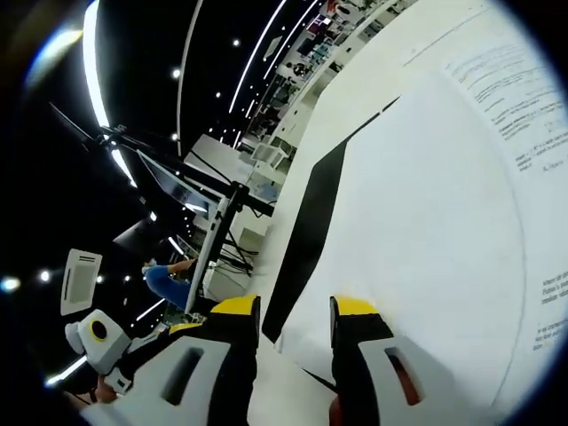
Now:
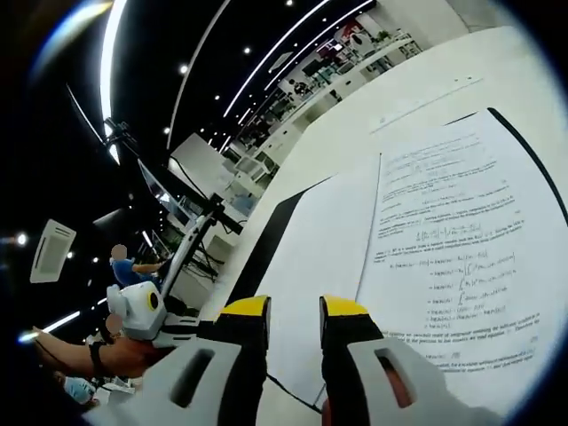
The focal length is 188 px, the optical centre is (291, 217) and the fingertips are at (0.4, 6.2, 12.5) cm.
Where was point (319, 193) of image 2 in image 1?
[371, 129]
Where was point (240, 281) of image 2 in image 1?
[285, 268]
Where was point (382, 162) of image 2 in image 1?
[447, 72]
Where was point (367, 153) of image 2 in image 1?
[411, 80]
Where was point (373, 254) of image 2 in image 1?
[512, 160]
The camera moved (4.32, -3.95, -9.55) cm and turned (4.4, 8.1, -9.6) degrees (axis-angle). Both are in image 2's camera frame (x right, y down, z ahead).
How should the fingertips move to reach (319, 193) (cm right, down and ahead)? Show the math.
Match in image 1: (371, 129)
Lens distortion: too large to triangulate
Depth ≈ 32.6 cm
Right of the camera = (x - centre x) × depth / focal length = (319 - 291) × 32.6 / 188 = 4.9 cm
Down from the camera = (y - centre y) × depth / focal length = (193 - 217) × 32.6 / 188 = -4.2 cm
Offset = (right, down, depth) - fingertips = (4.9, -4.2, 32.6) - (0.4, 6.2, 12.5) = (4.5, -10.4, 20.1) cm
Between the fingers? no
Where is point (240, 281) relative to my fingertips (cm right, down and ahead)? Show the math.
Match in image 1: (285, 268)
Lens distortion: small
With the camera's turn undone = (285, 268) rotated by (-4.4, -8.1, 9.6) degrees = (248, 281)
Parallax in x = 248 - 240 = 8 px, too small to triangulate
Depth ≈ 35.0 cm
Right of the camera ≈ -10.1 cm
Down from the camera ≈ 12.9 cm
Offset = (right, down, depth) - fingertips = (-10.1, 12.9, 35.0) - (0.4, 6.2, 12.5) = (-10.5, 6.7, 22.5) cm
Between the fingers? no
